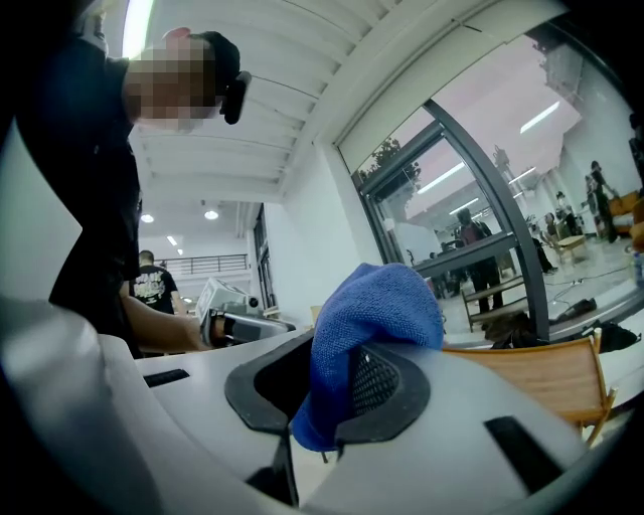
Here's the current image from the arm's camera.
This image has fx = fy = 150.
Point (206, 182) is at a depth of 1.7m.
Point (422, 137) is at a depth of 0.8m.
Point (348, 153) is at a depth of 1.4m.
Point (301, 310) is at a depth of 2.0m.
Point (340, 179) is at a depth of 1.3m.
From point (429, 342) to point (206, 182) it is 2.6m.
